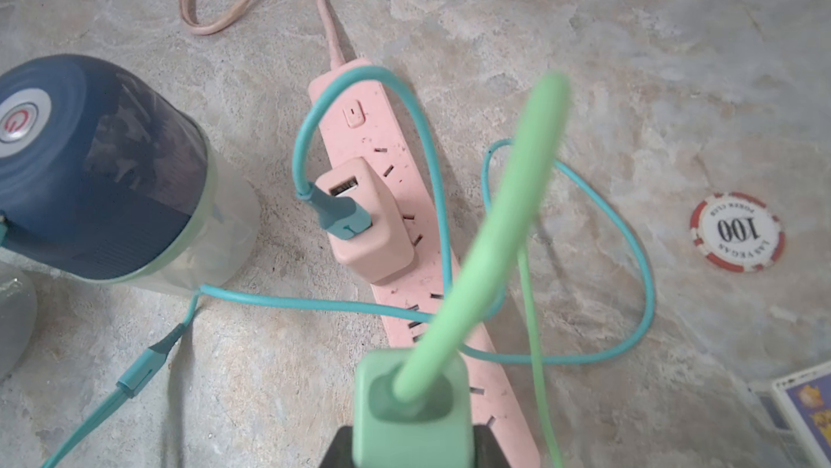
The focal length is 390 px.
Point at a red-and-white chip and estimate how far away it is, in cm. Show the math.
Location: (737, 233)
Opposite edges: (708, 259), (766, 205)
Size in pixels = √((766 − 708)² + (259 − 205)²) = 79 px
Real size ≈ 4.3 cm
Depth = focal length × real size / size in pixels = 390 × 4.3 / 79 = 21.2 cm
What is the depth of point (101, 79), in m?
0.163
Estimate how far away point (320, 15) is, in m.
0.317
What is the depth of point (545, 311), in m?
0.209
